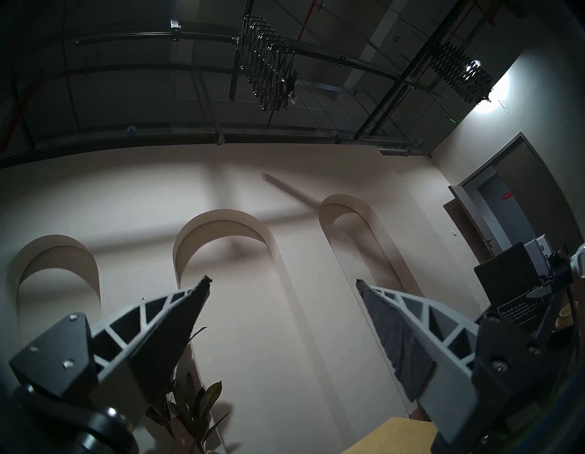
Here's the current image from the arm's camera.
**Question:** Give me the range from the camera to the ceiling lamp @ <486, 95>. (Unit: m) Reply in plain English.
**Answer:** The ceiling lamp @ <486, 95> sits about 1.44 meters away.

**Question:** What's the length of the vector from point <411, 37> to the ceiling lamp @ <486, 95> in m? Reply in plain English.
**Answer:** Approximately 4.48 meters.

**Question:** is the camera less than 4 meters away from point <356, 170>
Answer yes or no.
**Answer:** Yes

**Question:** Could you work out the distance between point <274, 160> and point <281, 288> in m? Reply in plain English.
**Answer:** About 1.34 meters.

**Question:** Is point <271, 218> further away from the camera than point <462, 235>? Answer yes or no.
**Answer:** No

**Question:** which one is more distant point <281, 288> or point <359, 17>
Reply in plain English.
**Answer:** I think point <359, 17>.

**Question:** Not the pixel distance, the real one: how far is point <462, 235> from point <356, 170> in m? Reply in plain English.
**Answer:** They're about 2.17 meters apart.

**Question:** Is the camera more than 0.95 meters away from point <274, 160>? Answer yes or no.
**Answer:** Yes

